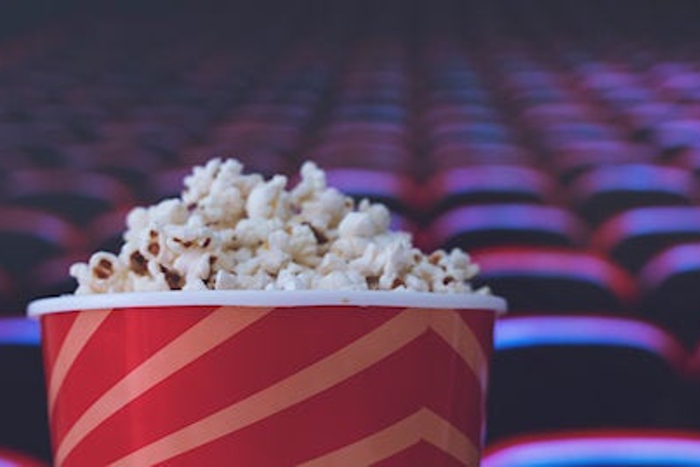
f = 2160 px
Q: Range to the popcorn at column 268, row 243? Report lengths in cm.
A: 84.5 cm.
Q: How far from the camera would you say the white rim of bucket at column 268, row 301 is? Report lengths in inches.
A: 31.4 in.
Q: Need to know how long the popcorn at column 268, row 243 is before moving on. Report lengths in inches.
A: 6.1 in.
